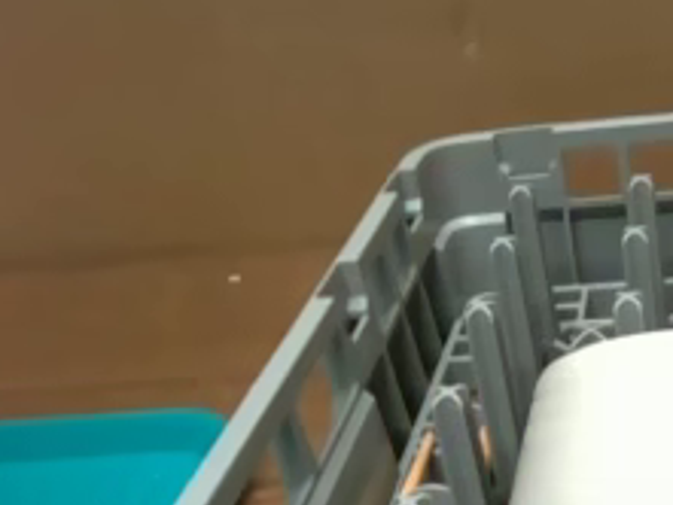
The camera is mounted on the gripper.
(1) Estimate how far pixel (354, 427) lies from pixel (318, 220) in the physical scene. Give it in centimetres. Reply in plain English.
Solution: Between pixel (318, 220) and pixel (354, 427), the distance is 32.2 centimetres.
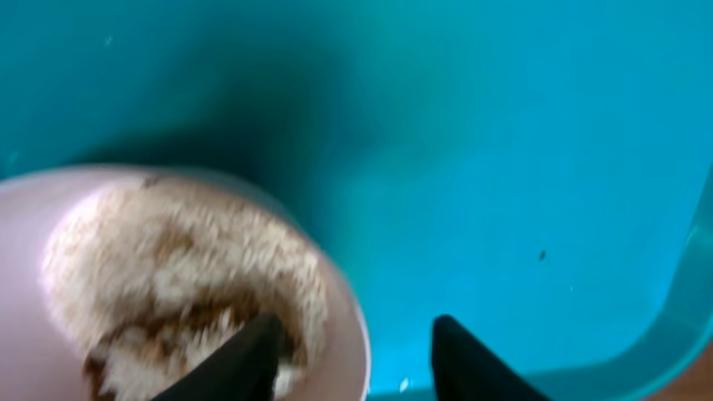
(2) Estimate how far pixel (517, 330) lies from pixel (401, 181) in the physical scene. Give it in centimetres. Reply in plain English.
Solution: Between pixel (401, 181) and pixel (517, 330), the distance is 9.9 centimetres.
